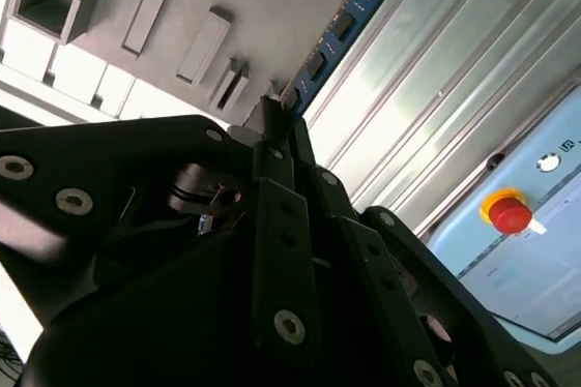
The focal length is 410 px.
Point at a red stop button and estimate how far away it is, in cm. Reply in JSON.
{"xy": [511, 216], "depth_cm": 32.1}
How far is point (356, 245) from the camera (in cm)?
9.6
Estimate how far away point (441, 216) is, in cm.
37.8
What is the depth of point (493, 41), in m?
0.303
